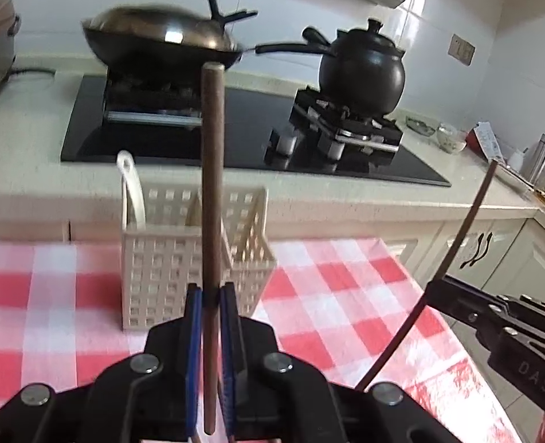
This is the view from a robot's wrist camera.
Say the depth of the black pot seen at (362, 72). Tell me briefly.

The black pot seen at (362, 72) sits about 28.2 in away.

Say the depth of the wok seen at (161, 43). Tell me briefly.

The wok seen at (161, 43) sits about 17.6 in away.

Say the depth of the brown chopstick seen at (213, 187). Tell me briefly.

The brown chopstick seen at (213, 187) sits about 4.2 in away.

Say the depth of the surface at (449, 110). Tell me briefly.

The surface at (449, 110) sits about 54.9 in away.

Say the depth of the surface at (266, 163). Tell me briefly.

The surface at (266, 163) sits about 21.4 in away.

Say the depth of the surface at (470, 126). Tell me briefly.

The surface at (470, 126) sits about 59.1 in away.

